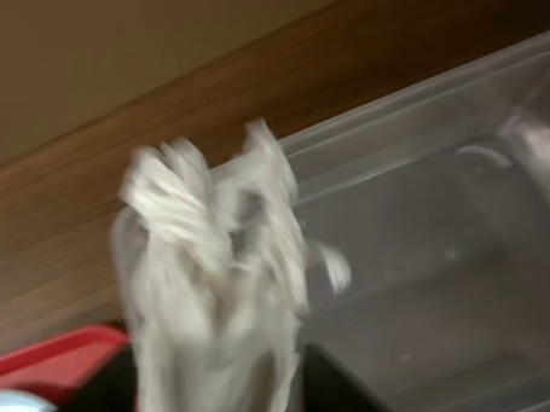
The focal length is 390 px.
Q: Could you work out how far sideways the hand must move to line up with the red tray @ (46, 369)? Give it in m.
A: Best guess: 0.144 m left.
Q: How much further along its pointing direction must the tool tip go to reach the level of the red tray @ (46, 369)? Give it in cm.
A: Something like 17.0 cm.
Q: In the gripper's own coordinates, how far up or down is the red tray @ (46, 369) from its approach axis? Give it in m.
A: The gripper should go 0.179 m down.
